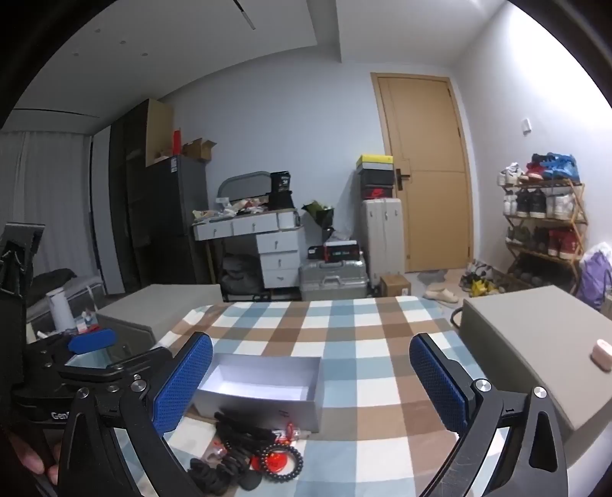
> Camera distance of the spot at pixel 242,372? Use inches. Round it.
14
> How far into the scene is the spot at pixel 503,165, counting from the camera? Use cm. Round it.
136
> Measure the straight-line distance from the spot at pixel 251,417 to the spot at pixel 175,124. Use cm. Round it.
312
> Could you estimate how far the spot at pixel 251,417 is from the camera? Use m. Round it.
0.25
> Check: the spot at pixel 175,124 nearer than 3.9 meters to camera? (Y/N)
Y
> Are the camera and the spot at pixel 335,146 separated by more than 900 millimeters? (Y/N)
Y
